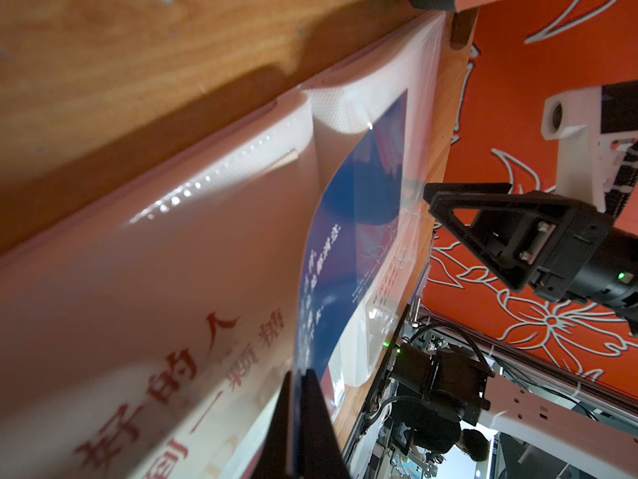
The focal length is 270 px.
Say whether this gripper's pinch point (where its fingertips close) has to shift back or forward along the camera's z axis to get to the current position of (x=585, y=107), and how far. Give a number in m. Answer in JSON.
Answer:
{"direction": "forward", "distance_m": 0.127}

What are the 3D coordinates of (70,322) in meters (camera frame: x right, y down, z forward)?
(-0.047, 0.015, 0.047)

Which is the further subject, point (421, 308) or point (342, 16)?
point (421, 308)

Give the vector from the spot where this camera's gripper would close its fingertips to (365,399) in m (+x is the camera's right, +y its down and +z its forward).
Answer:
(0.077, 0.185, 0.335)

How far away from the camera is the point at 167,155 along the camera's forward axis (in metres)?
0.061

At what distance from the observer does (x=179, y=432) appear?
0.078m

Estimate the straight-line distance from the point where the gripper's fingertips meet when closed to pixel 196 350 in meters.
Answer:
0.040

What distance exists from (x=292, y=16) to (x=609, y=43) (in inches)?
21.28

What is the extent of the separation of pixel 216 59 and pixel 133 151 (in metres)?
0.030

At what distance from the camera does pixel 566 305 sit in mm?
620

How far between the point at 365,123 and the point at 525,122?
0.518m

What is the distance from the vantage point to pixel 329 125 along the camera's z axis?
3.66 inches

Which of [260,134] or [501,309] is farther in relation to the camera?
[501,309]

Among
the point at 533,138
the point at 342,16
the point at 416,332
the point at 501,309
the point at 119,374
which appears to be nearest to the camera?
the point at 119,374

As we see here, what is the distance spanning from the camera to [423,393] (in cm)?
47.8

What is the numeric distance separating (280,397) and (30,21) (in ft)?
0.306

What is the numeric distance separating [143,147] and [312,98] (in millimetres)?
53

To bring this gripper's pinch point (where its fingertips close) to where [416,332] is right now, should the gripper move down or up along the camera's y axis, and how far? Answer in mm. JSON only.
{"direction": "down", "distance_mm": 146}

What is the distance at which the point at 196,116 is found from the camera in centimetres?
6.4

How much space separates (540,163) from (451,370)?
1.226ft

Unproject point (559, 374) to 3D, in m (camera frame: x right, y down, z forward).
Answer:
(0.582, 0.306, 0.707)

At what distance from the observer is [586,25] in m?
0.389

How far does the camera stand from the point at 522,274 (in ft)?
0.757

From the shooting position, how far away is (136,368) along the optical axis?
0.061 metres

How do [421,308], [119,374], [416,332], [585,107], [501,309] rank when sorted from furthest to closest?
[421,308] → [501,309] → [416,332] → [585,107] → [119,374]

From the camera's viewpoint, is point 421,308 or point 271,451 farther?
point 421,308

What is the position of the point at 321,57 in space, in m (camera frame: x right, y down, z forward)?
(0.001, -0.063, 0.098)
